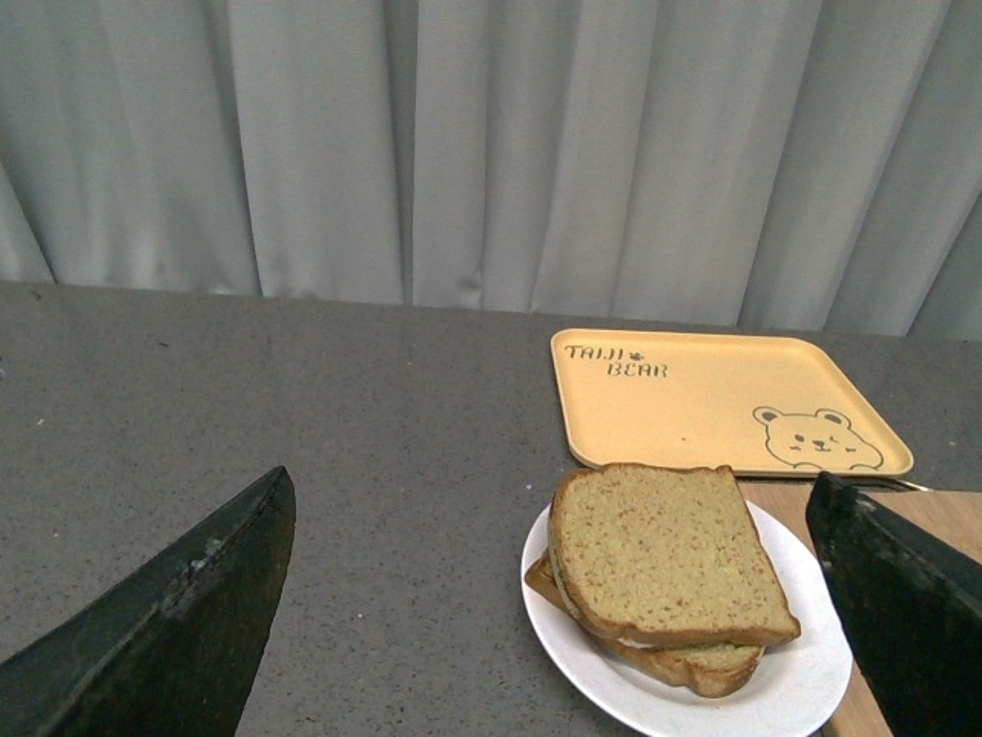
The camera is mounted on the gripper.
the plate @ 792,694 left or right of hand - Right
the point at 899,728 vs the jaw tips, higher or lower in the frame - Lower
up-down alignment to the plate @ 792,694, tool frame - Down: 25 centimeters
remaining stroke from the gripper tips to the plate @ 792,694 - 13 centimeters
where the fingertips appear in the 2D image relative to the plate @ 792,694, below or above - Above
